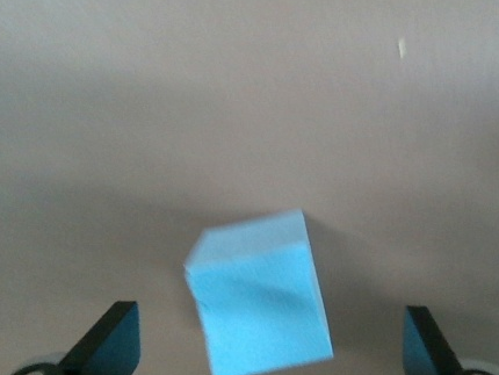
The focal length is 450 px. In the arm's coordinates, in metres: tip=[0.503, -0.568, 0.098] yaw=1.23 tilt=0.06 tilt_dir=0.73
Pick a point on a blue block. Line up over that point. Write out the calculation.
Blue block: pixel (260, 297)
Where the gripper would land: (273, 290)
Offset right in the image ≈ -0.006 m
Offset up in the image ≈ -0.003 m
Image right, in the arm's axes = (cos(yaw), sin(yaw)) = (cos(1.23), sin(1.23)) = (0.334, 0.942)
Image up, in the arm's axes = (-sin(yaw), cos(yaw)) = (-0.942, 0.334)
Move = offset right × image right + offset up × image up = -0.006 × (0.334, 0.942) + (-0.003) × (-0.942, 0.334) = (0.001, -0.007) m
Goal = tip + move = (0.503, -0.568) + (0.001, -0.007) = (0.504, -0.575) m
Length of the move = √(0.001² + (-0.007)²) = 0.007 m
Lined up already (within 0.02 m)? 0.007 < 0.02, so yes
